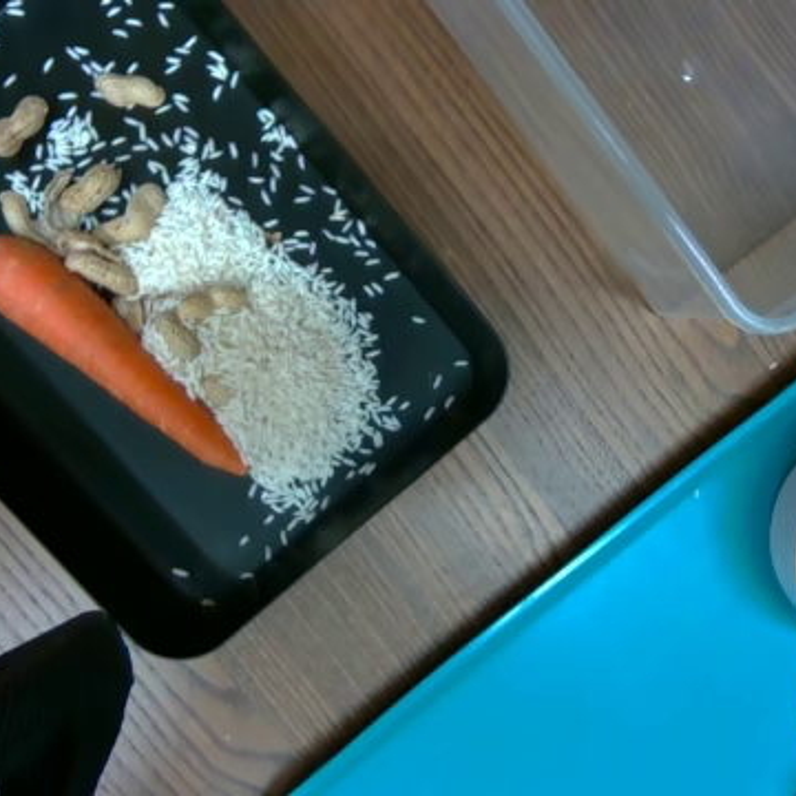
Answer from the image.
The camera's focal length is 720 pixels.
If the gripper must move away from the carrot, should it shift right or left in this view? right
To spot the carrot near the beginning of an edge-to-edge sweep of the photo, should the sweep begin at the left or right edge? left
